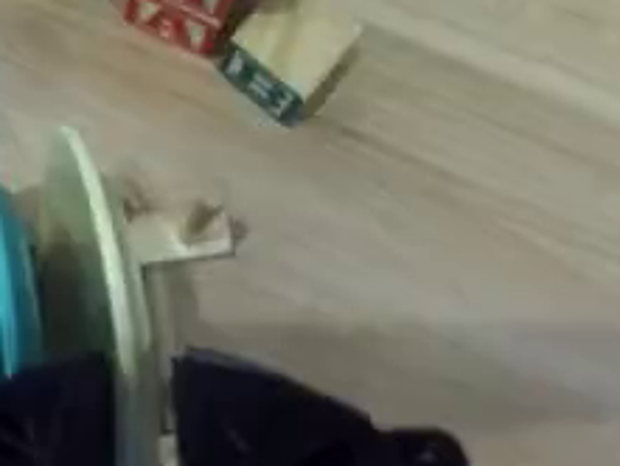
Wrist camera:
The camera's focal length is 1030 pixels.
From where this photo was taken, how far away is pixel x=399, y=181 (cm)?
34.6 cm
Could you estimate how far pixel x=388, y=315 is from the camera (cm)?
33.9 cm
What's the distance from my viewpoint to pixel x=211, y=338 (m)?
0.324 m
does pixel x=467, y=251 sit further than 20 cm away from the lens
yes
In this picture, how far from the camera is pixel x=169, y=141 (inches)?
13.0 in
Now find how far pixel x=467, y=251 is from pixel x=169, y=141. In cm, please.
10.3 cm
